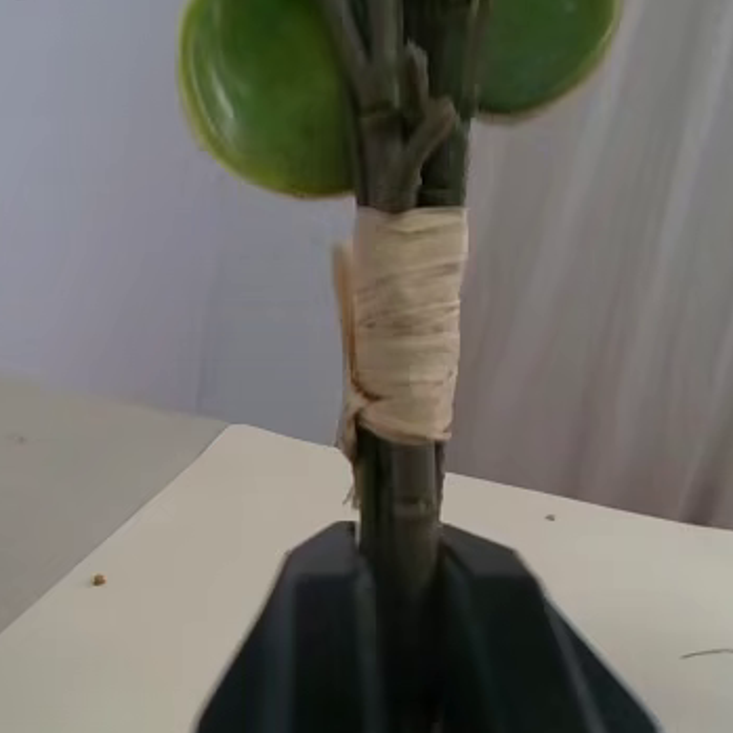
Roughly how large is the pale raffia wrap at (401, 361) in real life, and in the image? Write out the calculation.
Real size ≈ 2.3 cm
Edges: (401, 215), (401, 442)
Size in the image = 442 - 215 = 227 px
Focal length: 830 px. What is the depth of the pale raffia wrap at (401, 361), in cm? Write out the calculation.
Distance = focal length * real size / size in the image = 830 * 2.3 / 227 = 8.4 cm
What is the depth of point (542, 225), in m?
1.091
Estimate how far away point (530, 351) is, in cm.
115.1
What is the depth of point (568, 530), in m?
0.573
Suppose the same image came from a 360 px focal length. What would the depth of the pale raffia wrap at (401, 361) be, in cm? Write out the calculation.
Distance = focal length * real size / size in the image = 360 * 2.3 / 227 = 3.6 cm
